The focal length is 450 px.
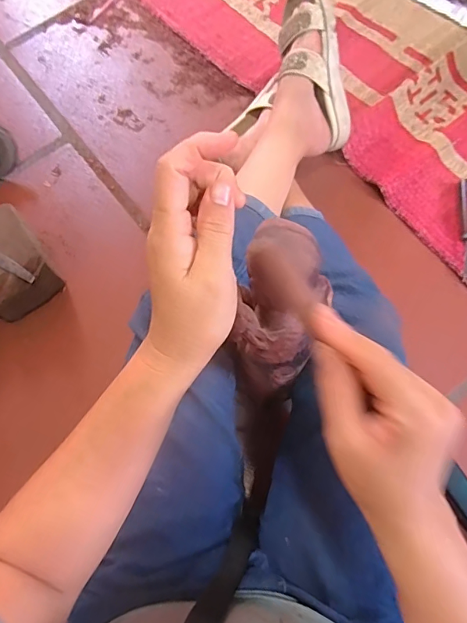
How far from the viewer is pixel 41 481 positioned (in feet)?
0.995

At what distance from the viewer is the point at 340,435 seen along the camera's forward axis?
261mm

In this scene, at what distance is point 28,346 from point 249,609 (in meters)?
0.517

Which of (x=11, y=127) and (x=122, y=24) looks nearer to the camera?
(x=11, y=127)

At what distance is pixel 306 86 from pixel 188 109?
0.262 m

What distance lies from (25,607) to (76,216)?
25.18 inches

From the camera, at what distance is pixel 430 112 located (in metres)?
0.833

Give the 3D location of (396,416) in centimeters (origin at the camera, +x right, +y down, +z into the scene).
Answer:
(8.9, 5.8, 24.7)

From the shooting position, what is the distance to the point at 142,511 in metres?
0.425

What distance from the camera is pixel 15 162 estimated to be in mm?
790

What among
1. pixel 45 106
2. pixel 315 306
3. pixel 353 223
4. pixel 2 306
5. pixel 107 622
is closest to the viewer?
pixel 315 306

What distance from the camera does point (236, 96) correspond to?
850mm

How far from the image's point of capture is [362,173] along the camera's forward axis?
30.75 inches

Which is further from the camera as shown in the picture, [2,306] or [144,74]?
[144,74]

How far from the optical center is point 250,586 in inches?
15.23

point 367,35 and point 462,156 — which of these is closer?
point 462,156

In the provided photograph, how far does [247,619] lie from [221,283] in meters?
0.275

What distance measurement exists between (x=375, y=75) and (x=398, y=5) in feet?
0.529

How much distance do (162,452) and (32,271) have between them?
35.9cm

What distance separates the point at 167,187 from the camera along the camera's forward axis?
25.1 cm

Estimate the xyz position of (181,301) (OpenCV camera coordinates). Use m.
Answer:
(-0.030, -0.005, 0.258)

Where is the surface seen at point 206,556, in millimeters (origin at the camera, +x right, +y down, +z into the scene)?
(-26, 232, 416)

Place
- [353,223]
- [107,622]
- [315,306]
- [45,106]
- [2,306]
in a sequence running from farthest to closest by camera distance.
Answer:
[45,106], [353,223], [2,306], [107,622], [315,306]
